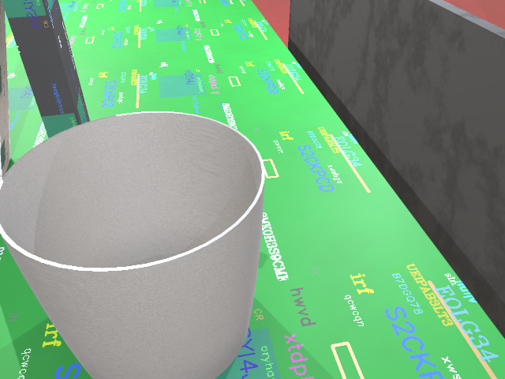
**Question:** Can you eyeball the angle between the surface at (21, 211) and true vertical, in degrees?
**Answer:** 2°

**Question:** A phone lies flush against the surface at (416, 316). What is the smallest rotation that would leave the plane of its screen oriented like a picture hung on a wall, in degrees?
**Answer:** 90°

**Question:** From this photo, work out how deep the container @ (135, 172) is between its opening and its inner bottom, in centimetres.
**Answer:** 13 cm

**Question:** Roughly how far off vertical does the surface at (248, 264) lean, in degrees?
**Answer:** 3°

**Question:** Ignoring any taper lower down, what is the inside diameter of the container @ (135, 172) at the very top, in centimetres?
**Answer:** 13 cm

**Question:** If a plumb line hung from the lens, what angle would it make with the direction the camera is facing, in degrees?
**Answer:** 52°

